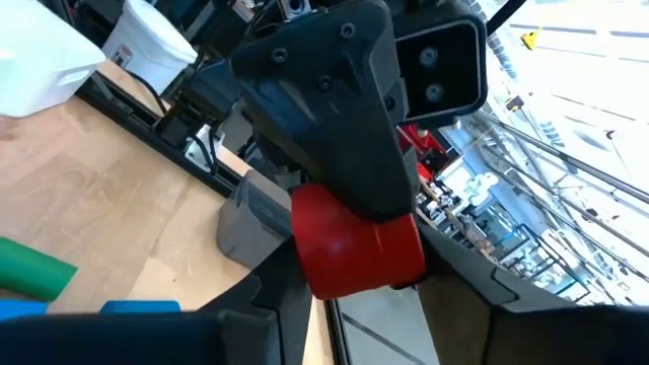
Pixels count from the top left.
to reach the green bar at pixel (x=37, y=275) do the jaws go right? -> no
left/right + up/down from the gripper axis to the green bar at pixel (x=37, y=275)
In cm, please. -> left 23.2 and down 9.6
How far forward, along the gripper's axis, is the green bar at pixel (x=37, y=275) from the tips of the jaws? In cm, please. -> 11.2
